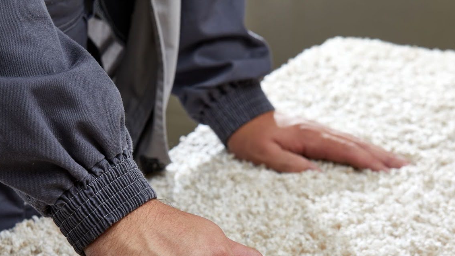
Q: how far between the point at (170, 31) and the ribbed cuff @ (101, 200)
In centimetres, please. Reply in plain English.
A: The ribbed cuff @ (101, 200) lies at a distance from the point at (170, 31) of about 36.1 centimetres.
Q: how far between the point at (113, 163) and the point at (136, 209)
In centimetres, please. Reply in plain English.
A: The point at (136, 209) lies at a distance from the point at (113, 163) of about 4.1 centimetres.
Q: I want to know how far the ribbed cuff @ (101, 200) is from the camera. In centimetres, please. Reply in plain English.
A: From where the picture was taken, the ribbed cuff @ (101, 200) is about 76.2 centimetres away.
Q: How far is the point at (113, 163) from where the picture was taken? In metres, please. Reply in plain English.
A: The point at (113, 163) has a depth from the camera of 0.777 metres.
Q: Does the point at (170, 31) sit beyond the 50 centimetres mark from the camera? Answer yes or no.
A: Yes
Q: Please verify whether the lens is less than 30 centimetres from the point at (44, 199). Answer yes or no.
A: No
